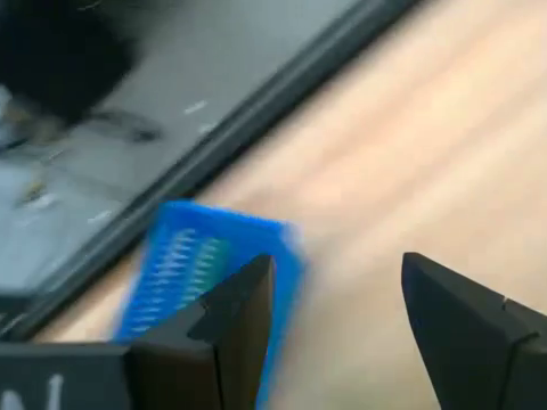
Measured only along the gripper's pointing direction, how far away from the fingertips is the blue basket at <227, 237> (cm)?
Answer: 17.8 cm
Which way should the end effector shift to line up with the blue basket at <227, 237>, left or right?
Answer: left
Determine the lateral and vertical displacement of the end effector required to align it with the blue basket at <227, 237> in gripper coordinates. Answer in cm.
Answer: left by 7.6 cm; down by 7.0 cm
